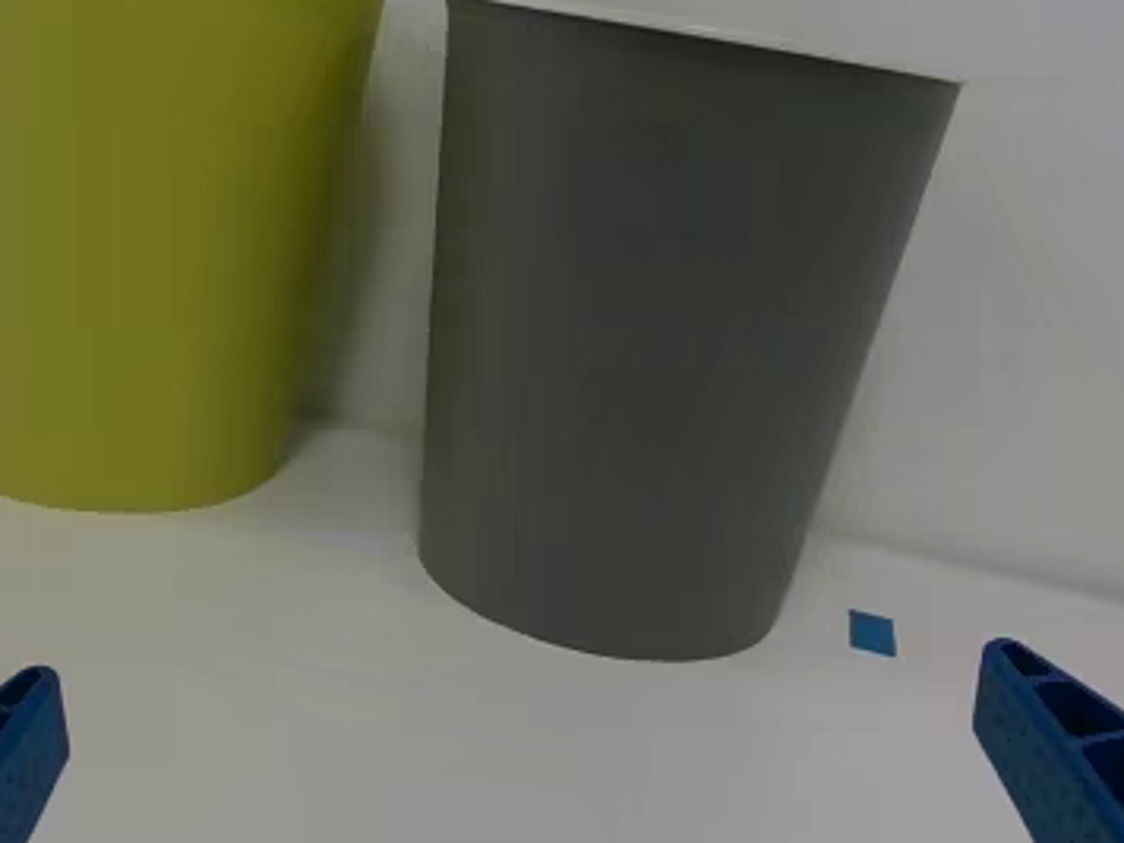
<question>Grasp planning: width of the gray bin at (x=651, y=317)?</question>
<answer>Around 16 cm.</answer>
